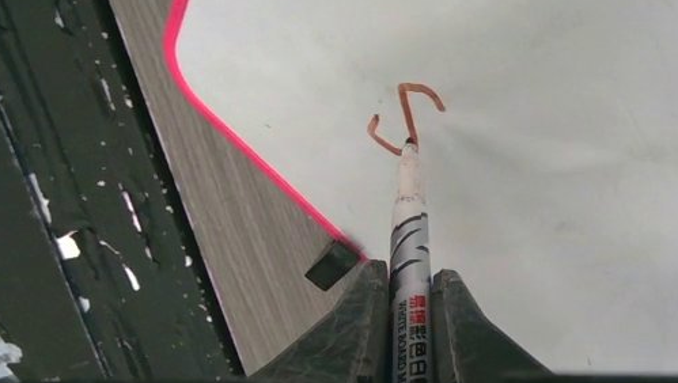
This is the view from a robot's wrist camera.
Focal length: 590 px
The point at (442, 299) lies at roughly 0.116 metres from the camera.
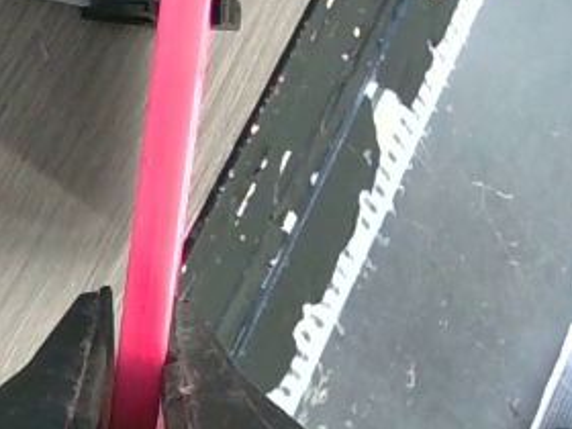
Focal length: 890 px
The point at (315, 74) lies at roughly 0.483 metres from the camera.
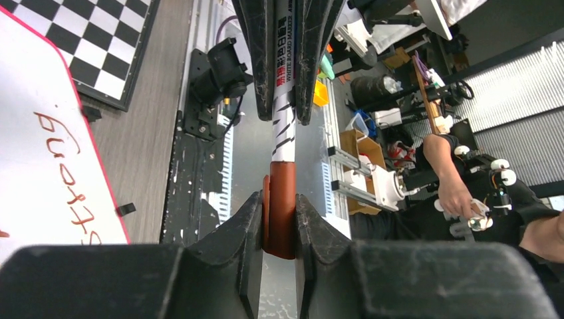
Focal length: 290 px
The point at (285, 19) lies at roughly 0.117 metres from the camera.
